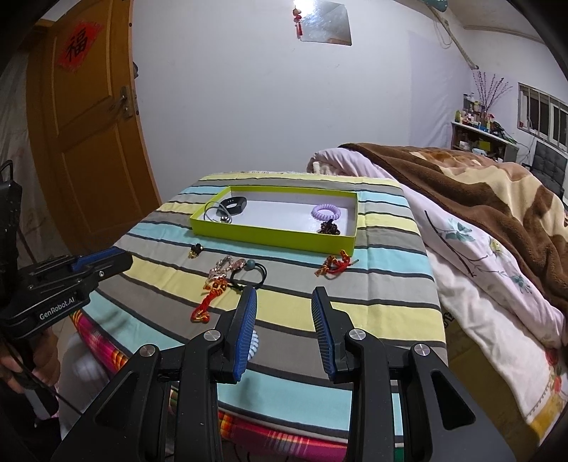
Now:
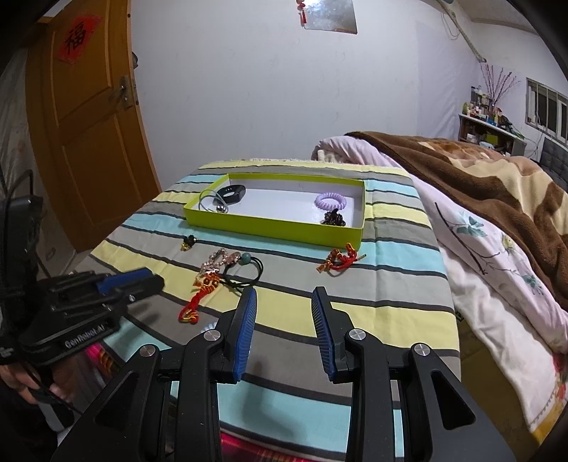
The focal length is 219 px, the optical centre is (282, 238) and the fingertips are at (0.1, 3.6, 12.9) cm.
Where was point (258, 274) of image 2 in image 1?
[262, 279]
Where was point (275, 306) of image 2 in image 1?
[278, 305]
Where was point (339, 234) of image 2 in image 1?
[334, 242]
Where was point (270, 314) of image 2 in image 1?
[273, 313]
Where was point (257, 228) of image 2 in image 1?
[259, 237]
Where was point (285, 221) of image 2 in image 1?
[284, 231]
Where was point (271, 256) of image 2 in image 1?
[273, 262]
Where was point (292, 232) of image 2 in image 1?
[291, 241]
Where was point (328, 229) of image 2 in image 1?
[324, 237]
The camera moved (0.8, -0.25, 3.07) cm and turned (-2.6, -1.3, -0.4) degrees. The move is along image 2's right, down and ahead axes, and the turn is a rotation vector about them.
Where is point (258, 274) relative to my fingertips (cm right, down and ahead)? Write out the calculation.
In image 1: (262, 279)
Lens distortion: small
Without the rotation = (262, 279) rotated by (2.6, 1.3, 0.4) degrees = (267, 269)
Disparity in x = 267 − 258 = 9 px, too small to triangulate
Estimated depth ≈ 24.8 cm
Right of the camera = (x − centre x) × depth ÷ focal length = (258 − 282) × 24.8 ÷ 219 = -2.7 cm
Down from the camera = (y − centre y) × depth ÷ focal length = (274 − 238) × 24.8 ÷ 219 = 4.1 cm
From the fingertips = (right, down, depth) − fingertips = (-2.7, 4.1, 24.8) − (0.1, 3.6, 12.9) = (-2.8, 0.5, 11.9) cm
Between the fingers? no
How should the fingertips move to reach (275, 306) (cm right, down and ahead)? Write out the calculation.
In image 1: (278, 305)
Lens distortion: too large to triangulate
Estimated depth ≈ 21.5 cm
Right of the camera ≈ -0.7 cm
Down from the camera ≈ 6.9 cm
From the fingertips = (right, down, depth) − fingertips = (-0.7, 6.9, 21.5) − (0.1, 3.6, 12.9) = (-0.8, 3.3, 8.6) cm
Between the fingers? no
